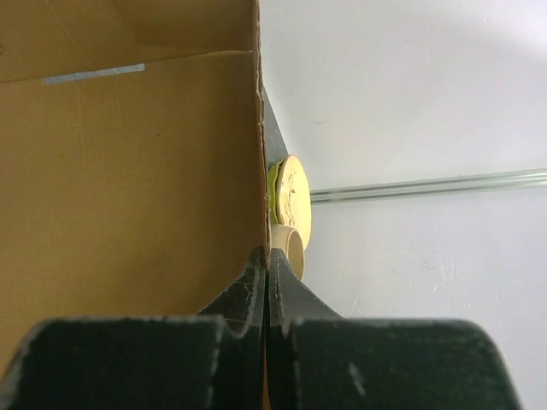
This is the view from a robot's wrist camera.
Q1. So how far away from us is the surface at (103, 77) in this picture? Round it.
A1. Maybe 18 cm.

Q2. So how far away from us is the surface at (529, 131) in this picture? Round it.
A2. Maybe 66 cm.

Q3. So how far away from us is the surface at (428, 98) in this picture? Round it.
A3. Maybe 66 cm.

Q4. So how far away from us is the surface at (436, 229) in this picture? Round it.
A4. Maybe 72 cm.

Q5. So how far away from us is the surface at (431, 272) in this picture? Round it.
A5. Maybe 66 cm.

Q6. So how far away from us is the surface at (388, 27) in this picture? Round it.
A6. Maybe 58 cm.

